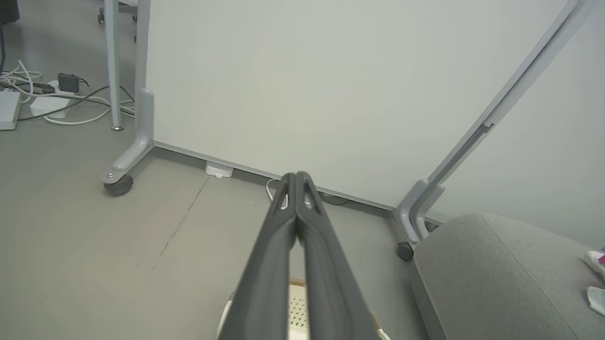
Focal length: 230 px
Is it the case that point <381, 263> lies farther from the camera than point <115, 170>? Return a boolean.
=> True
Camera-to-point <449, 185> range?
=> 87.9 centimetres
Estimate the distance between the camera and point <78, 276>.
=> 45.2 centimetres
